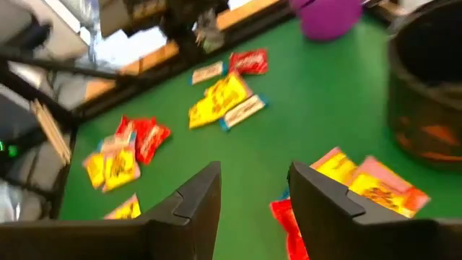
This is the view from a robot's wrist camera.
Of the black bucket at (426, 40) and the red packet at (247, 62), which one is closer to the gripper's fingertips?
[a] the black bucket
[b] the red packet
a
Is your hand currently to the right of the yellow candy packet at (229, 91)?
[a] Yes
[b] No
a
To get to the black bucket at (426, 40), what vertical direction in the photo does the yellow candy packet at (229, 91) need to move in?
[a] up
[b] down
a
If the gripper picked up the yellow candy packet at (229, 91), would it bring it closer to the camera or farther from the camera to place it at the black bucket at (426, 40)?
[a] farther
[b] closer
b
